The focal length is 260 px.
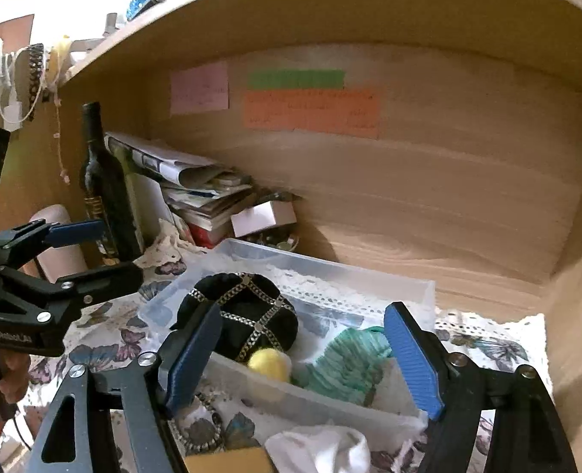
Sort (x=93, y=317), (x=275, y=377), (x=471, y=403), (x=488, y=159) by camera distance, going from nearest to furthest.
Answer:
(x=471, y=403) < (x=275, y=377) < (x=488, y=159) < (x=93, y=317)

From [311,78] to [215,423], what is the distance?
412 millimetres

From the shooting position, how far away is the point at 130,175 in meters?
0.362

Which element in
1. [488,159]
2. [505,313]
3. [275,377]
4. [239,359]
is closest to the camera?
[275,377]

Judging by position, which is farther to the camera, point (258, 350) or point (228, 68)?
point (228, 68)

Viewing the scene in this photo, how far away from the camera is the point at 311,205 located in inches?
15.85

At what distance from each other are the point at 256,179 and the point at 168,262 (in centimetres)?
19.8

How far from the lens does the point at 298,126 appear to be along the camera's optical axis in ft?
1.162

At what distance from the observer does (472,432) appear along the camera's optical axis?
3.9 centimetres

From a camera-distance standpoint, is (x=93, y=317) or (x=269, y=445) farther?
(x=93, y=317)

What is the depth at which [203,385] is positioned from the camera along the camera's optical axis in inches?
8.62

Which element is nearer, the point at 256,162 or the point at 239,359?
the point at 239,359

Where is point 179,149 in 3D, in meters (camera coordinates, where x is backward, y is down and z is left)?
(-0.472, -0.174, 0.222)

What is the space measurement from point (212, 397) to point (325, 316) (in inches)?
6.51

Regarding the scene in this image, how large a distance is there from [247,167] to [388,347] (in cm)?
34.0

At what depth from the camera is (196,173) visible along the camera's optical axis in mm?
367

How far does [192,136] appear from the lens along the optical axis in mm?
446

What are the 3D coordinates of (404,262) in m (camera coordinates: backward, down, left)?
(-0.370, 0.039, -0.171)

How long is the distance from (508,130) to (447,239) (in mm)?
176

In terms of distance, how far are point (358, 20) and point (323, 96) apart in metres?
0.142

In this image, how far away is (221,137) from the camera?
1.376 feet

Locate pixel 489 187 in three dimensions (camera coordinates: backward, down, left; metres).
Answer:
(-0.264, -0.065, -0.254)

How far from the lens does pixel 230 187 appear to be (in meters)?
0.380
